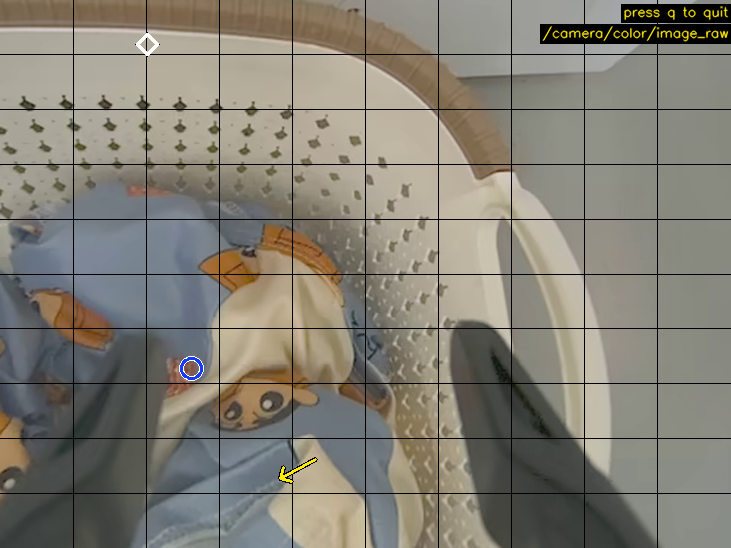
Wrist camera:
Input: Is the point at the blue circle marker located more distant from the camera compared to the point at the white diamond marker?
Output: Yes
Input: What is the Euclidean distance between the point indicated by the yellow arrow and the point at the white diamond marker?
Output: Just about 131 millimetres.
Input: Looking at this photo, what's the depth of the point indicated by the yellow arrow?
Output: It's 208 millimetres away.
